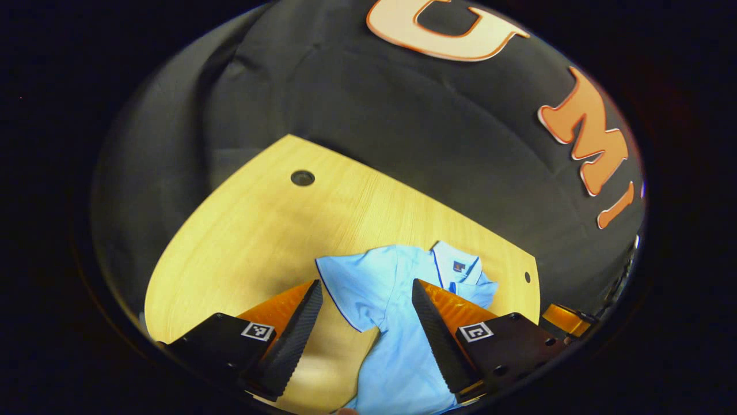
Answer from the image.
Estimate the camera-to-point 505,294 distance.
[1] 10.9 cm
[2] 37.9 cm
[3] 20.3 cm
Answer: [2]
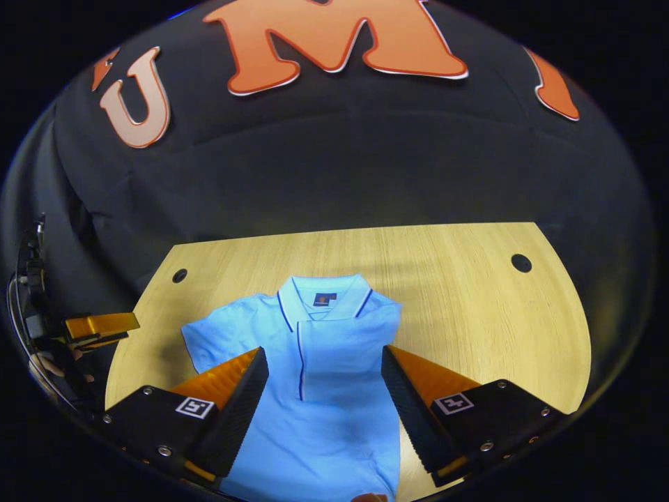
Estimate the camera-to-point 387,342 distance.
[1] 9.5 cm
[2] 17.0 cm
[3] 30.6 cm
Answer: [3]
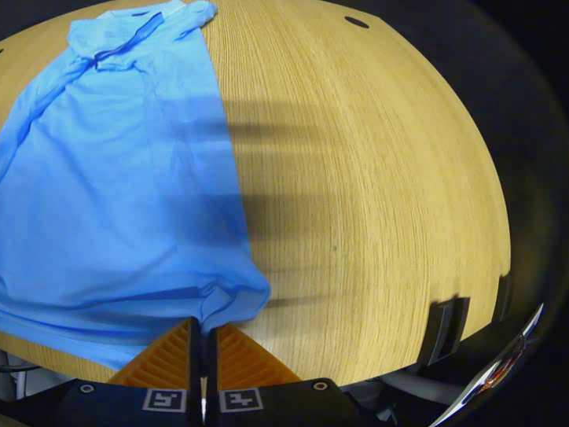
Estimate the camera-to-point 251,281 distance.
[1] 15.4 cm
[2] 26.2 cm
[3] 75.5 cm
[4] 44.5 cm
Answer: [1]
